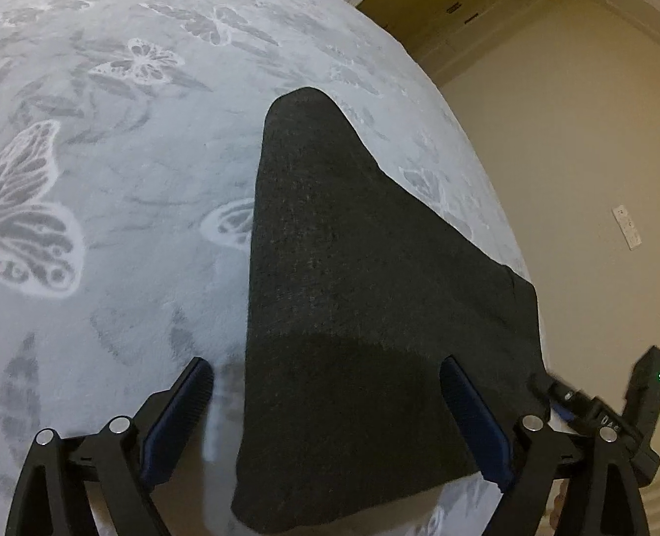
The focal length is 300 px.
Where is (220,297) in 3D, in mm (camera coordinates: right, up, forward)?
(-47, -13, 126)

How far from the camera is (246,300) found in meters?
0.13

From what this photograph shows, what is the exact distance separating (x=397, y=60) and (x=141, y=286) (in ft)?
3.12

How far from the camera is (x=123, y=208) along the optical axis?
0.364ft

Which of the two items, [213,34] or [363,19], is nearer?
[213,34]

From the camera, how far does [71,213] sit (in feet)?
0.30

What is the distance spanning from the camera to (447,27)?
8.031 feet

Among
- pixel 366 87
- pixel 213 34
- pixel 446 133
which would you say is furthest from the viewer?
pixel 446 133

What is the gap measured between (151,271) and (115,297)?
0.063 ft

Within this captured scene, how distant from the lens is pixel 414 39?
112.17 inches

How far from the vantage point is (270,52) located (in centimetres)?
26.7

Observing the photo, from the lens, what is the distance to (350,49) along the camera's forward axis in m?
0.47

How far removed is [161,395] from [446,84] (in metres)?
3.12

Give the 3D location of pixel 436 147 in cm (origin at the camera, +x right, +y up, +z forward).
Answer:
(18.5, 21.1, 48.0)

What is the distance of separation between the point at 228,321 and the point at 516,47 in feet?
9.94

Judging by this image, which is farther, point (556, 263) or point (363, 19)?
point (556, 263)

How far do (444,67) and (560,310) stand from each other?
8.213 feet

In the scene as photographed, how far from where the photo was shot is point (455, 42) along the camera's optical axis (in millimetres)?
2335

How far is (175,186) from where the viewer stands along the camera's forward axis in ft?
0.44

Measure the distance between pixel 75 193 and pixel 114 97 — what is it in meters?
0.07

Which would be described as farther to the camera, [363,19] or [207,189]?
[363,19]

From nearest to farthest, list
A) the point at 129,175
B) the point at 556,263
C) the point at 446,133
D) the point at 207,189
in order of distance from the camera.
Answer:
the point at 129,175, the point at 207,189, the point at 446,133, the point at 556,263

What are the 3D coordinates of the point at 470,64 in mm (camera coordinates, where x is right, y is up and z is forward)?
(1304, 1905, 2148)
